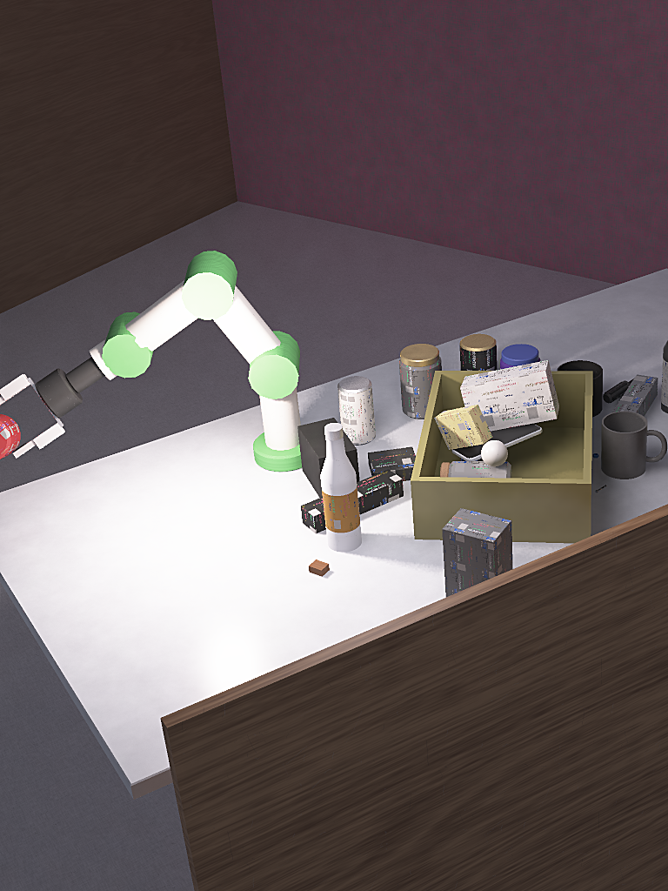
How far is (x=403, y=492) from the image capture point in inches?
97.49

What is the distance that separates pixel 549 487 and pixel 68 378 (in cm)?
94.9

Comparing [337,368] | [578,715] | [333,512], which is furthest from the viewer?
[337,368]

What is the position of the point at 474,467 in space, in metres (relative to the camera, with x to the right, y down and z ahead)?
(0.249, 0.039, 2.410)

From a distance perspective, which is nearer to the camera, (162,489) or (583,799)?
(583,799)

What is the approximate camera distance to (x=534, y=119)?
5323 mm

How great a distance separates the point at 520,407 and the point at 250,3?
159.14 inches

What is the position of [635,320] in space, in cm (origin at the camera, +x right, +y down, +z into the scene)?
(66.8, -27.7, 302.0)

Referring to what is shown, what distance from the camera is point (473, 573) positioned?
2.114 metres

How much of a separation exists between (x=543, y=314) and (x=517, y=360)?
0.437 m

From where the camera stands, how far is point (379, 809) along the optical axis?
5.774ft

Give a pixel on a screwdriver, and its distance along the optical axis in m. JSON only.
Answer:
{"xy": [616, 391], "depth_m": 2.708}

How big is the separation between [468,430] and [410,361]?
10.71 inches

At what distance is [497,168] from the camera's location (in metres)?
5.539

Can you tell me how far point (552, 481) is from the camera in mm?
2258

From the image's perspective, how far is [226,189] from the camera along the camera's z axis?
6544 mm

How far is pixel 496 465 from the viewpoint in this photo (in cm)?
238.7

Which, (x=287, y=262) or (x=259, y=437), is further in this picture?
(x=287, y=262)

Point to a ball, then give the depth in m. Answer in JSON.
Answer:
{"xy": [494, 453], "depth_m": 2.375}
